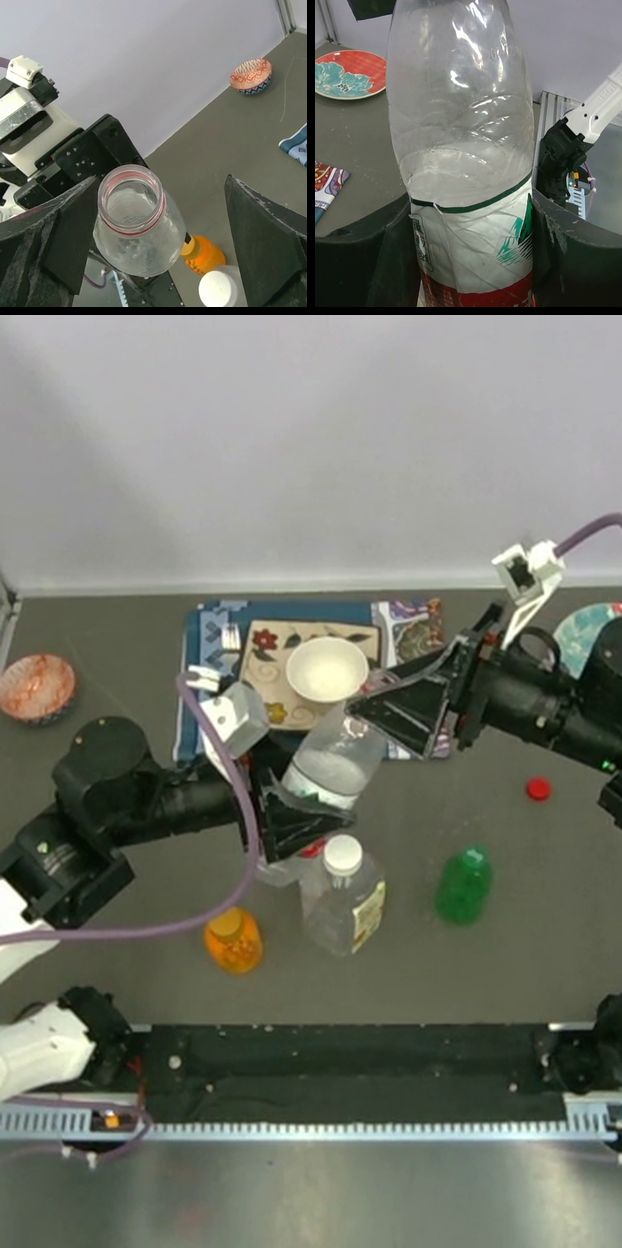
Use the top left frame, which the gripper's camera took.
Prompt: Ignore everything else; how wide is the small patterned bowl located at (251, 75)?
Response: about 114 mm

